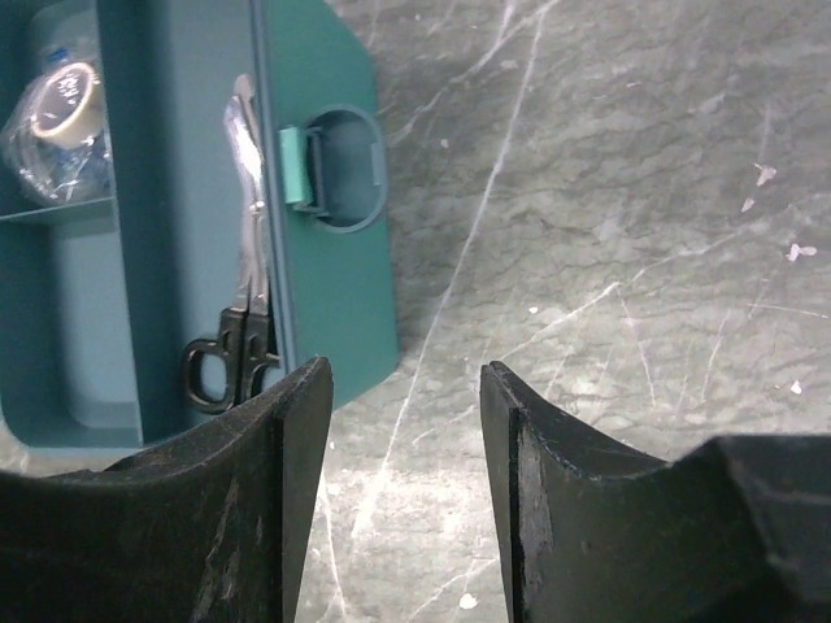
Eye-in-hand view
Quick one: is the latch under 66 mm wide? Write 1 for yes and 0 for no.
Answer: 1
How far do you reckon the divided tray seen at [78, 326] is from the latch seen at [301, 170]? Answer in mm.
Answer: My estimate is 152 mm.
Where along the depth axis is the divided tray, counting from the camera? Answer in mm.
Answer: It's 249 mm away.
